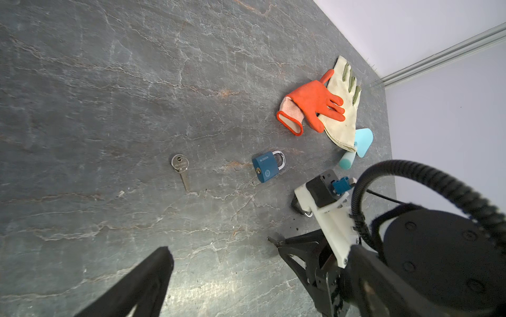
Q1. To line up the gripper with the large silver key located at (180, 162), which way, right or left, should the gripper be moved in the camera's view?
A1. Left.

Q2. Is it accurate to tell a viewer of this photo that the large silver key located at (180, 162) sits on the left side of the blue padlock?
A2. Yes.

